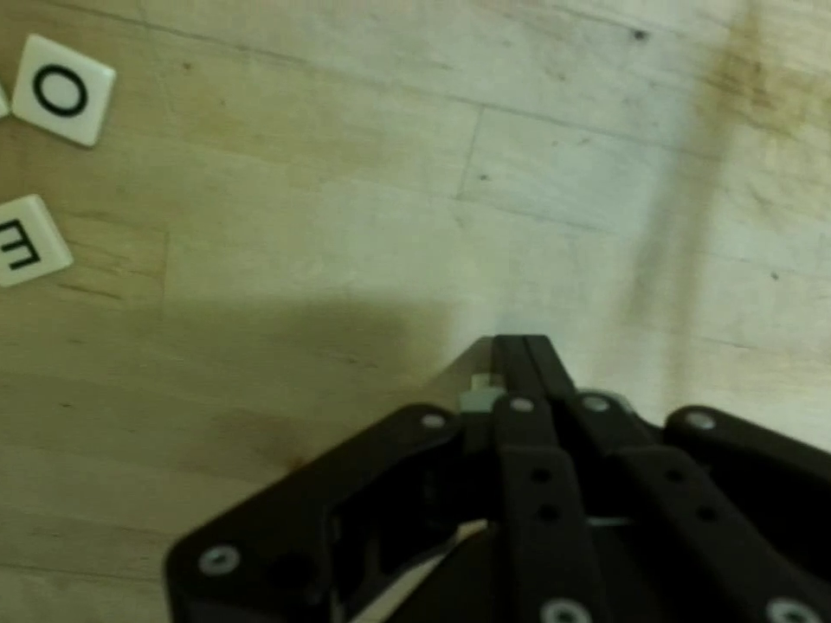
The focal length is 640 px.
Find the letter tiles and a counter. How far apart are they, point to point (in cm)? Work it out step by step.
Letter tiles: at (18, 240), depth ~ 15.4 cm
Counter: at (329, 199), depth ~ 15.8 cm
Difference in the image plane ~ 7.5 cm
Depth difference = 15.8 - 15.4 = 0.4 cm
Total distance = sqrt(difference in the image plane**2 + depth difference**2) = sqrt(7.5**2 + 0.4**2) = 7.5 cm
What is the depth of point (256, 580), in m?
0.084
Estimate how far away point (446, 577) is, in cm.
8.6
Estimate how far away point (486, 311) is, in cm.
17.1
